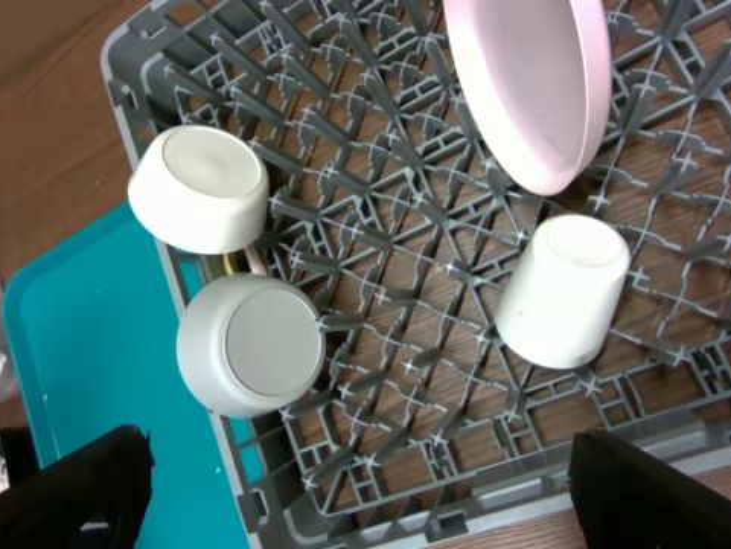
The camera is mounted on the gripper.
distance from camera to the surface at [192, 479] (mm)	491
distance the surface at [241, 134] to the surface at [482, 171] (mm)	239
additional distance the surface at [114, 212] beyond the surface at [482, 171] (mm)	129
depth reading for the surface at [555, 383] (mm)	379
